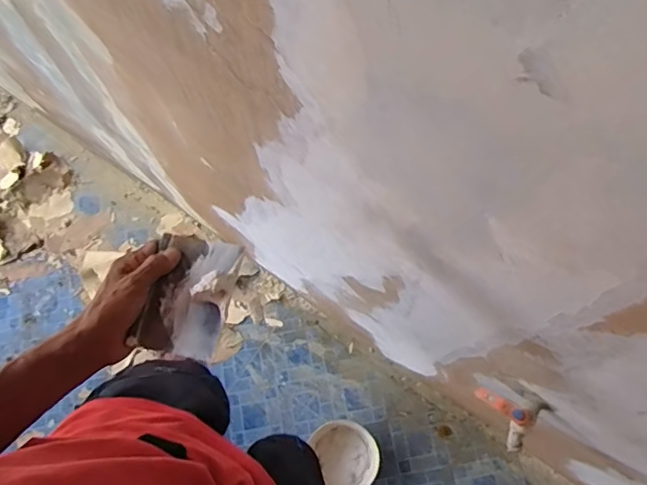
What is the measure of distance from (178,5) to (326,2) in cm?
20.1

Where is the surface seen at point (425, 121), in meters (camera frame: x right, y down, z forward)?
(0.077, -0.091, 0.395)

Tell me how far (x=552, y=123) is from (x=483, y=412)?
4.125ft

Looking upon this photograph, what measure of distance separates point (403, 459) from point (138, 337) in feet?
3.612

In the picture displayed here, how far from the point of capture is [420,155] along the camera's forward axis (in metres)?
0.443

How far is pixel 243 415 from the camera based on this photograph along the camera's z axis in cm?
144.6

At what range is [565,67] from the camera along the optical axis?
0.273 meters

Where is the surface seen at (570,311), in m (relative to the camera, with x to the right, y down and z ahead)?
(0.243, 0.068, 0.514)

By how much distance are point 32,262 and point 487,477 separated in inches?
57.93

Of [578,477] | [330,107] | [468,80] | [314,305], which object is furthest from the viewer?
[314,305]

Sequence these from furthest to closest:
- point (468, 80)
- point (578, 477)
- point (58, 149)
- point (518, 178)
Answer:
1. point (58, 149)
2. point (578, 477)
3. point (518, 178)
4. point (468, 80)

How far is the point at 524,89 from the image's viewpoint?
305 mm

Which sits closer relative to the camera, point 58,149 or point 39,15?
point 39,15

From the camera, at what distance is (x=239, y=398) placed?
146.3 cm

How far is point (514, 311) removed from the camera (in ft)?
1.987

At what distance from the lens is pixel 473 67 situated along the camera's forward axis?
31.6 cm

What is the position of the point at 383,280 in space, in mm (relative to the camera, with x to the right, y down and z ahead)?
(95, 61, 835)

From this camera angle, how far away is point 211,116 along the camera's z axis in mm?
706

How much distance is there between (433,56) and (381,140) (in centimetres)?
14.0

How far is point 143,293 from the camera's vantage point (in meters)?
0.495

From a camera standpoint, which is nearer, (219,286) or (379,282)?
(219,286)

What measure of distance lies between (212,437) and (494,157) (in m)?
0.438

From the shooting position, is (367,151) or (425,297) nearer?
(367,151)
